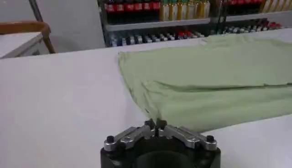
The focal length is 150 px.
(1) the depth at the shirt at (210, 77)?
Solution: approx. 34.2 cm
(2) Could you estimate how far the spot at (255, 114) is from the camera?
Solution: approx. 23.9 cm
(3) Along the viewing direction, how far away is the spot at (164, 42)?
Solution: approx. 54.9 cm
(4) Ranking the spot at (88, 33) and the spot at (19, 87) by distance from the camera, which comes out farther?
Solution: the spot at (88, 33)
